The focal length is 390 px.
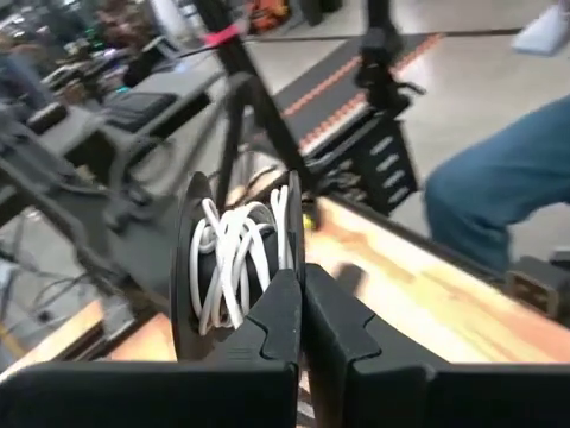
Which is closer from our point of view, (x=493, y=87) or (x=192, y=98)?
(x=192, y=98)

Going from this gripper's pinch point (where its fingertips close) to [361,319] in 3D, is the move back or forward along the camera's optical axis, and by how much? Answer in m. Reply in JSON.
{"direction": "back", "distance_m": 0.038}

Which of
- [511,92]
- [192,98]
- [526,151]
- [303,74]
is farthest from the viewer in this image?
[303,74]

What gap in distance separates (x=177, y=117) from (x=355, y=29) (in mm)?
3021

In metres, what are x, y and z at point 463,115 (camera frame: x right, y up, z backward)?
(0.882, 0.485, -1.945)

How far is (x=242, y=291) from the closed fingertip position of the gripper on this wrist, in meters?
0.021

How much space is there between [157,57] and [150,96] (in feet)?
10.006

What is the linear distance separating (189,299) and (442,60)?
2735 mm

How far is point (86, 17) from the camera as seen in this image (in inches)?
139.60

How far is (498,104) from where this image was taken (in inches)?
74.09

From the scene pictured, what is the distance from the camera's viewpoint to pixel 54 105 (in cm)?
119.4

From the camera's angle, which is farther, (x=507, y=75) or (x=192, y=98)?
(x=507, y=75)

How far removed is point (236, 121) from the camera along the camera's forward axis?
0.623 m

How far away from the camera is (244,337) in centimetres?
6.4

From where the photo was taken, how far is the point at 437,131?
6.370ft

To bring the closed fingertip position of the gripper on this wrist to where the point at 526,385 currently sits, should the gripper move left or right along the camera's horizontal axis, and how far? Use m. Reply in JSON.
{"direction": "right", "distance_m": 0.017}

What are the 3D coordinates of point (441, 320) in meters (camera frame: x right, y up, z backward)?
(0.175, -0.119, -0.438)

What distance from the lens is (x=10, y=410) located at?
0.033m

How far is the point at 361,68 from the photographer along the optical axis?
29.74 inches

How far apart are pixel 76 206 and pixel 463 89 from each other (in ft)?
7.284

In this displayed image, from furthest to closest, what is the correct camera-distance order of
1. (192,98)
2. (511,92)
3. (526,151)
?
(511,92) > (192,98) > (526,151)

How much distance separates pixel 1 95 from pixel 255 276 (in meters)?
1.518

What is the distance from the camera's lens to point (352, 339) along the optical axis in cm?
6.4

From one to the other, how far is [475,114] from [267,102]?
161.3 cm

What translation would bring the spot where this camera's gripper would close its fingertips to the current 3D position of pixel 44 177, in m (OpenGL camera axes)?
(-0.226, 0.053, -0.231)

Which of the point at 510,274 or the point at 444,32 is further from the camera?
the point at 444,32

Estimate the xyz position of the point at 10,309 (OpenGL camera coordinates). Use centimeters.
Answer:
(-171.4, -59.6, -228.8)
